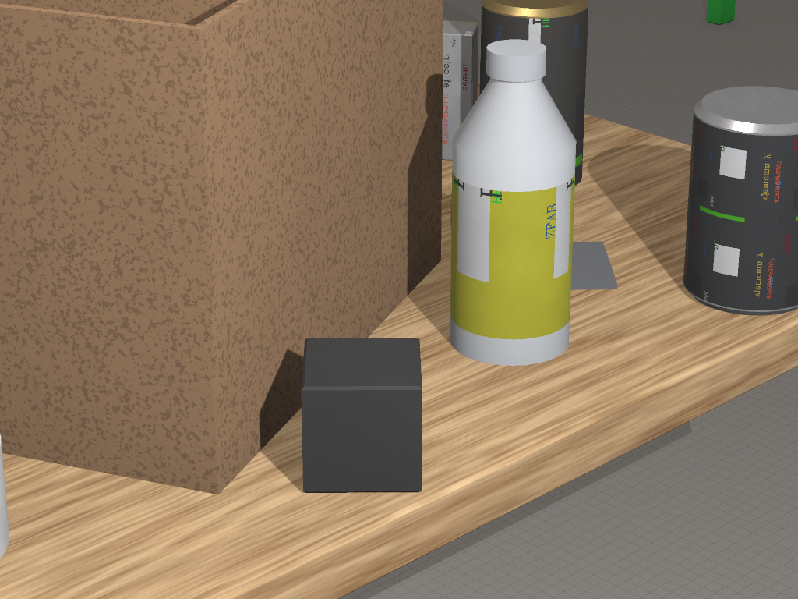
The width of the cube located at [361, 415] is 5.4 centimeters.
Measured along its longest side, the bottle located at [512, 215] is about 16.7 centimeters.
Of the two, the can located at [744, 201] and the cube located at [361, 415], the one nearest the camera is the cube.
